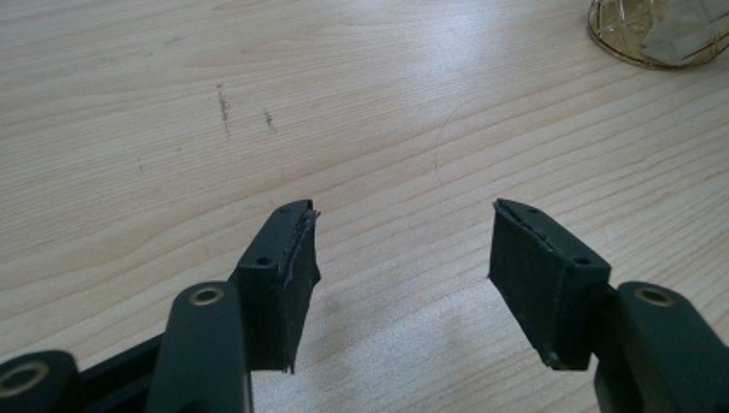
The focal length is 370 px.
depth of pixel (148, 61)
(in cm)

21.8

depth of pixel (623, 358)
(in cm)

6.1

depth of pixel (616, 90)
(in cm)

19.0

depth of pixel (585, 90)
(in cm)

19.1

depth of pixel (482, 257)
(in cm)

14.4

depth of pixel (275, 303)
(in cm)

7.3

